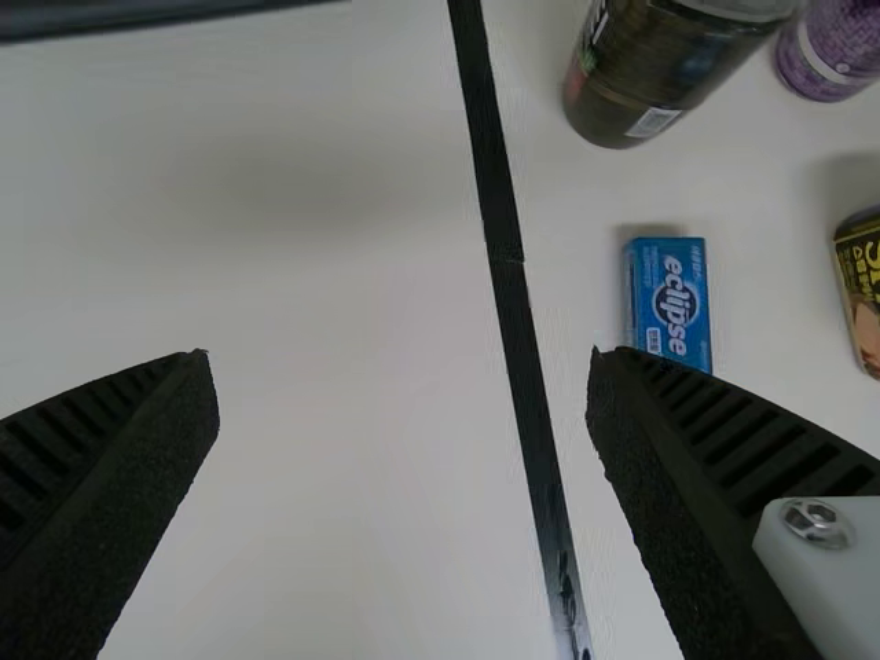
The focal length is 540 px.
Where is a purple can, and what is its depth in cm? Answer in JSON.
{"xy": [829, 48], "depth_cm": 27.9}
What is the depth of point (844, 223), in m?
0.298
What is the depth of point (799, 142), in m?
0.309
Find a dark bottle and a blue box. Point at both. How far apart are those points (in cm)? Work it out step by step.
Dark bottle: at (649, 61), depth ≈ 22.0 cm
Blue box: at (667, 285), depth ≈ 27.7 cm
Offset in the image plane ≈ 9.3 cm
Depth offset = 27.7 - 22.0 = 5.7 cm
Straight-line distance = √(offset in the image plane² + depth offset²) = √(9.3² + 5.7²) = 10.9 cm
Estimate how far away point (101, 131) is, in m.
0.300
